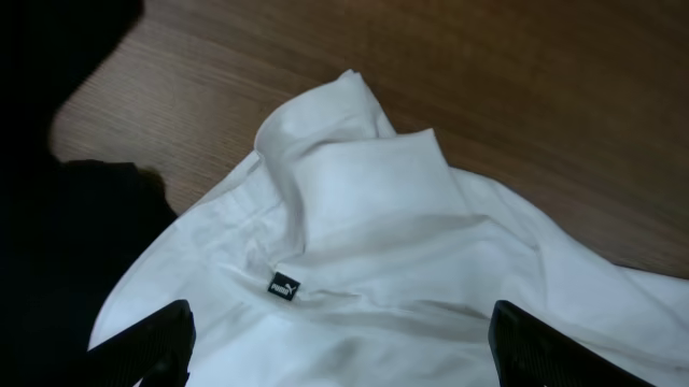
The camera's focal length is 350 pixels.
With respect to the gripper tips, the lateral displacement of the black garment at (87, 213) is fifteen centimetres left.
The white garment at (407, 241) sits seventeen centimetres from the gripper's fingertips.
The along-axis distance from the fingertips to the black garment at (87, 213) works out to eleven centimetres.
